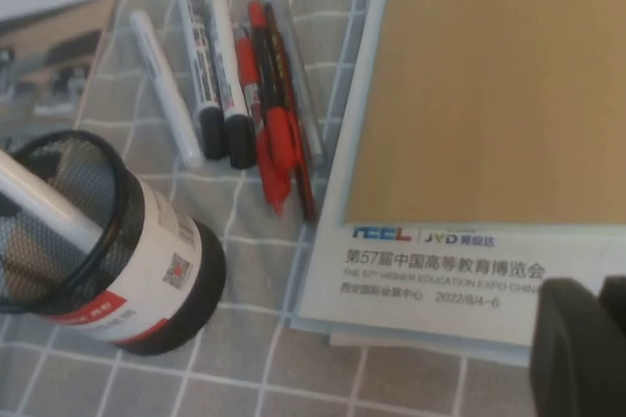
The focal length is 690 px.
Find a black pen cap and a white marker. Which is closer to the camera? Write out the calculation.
Black pen cap: at (238, 129), depth ≈ 40.8 cm
White marker: at (157, 66), depth ≈ 45.7 cm
Depths: 40.8 < 45.7
Closer: black pen cap
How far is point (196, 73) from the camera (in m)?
0.440
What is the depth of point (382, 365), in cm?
32.8
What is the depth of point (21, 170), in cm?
32.4
